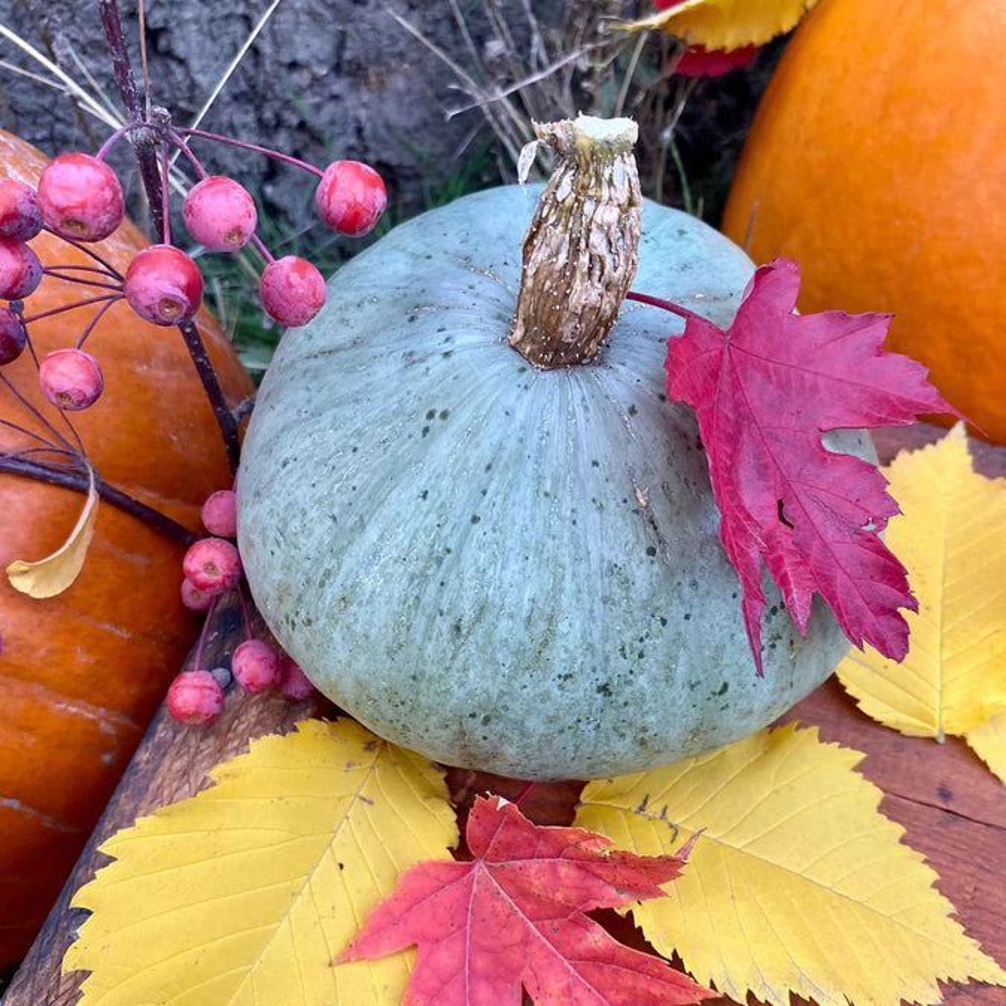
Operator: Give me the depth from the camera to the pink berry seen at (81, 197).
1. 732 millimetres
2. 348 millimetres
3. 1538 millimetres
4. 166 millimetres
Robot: 2. 348 millimetres
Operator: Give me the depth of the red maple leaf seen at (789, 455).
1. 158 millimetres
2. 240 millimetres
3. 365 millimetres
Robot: 3. 365 millimetres
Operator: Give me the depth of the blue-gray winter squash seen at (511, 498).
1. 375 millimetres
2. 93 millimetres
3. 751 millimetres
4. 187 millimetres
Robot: 1. 375 millimetres
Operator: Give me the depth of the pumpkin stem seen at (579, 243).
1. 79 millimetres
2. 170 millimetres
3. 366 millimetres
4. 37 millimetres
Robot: 3. 366 millimetres
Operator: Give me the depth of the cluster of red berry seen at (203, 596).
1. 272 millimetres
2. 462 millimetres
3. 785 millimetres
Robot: 2. 462 millimetres
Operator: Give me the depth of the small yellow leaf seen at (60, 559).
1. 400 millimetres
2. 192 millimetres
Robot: 1. 400 millimetres
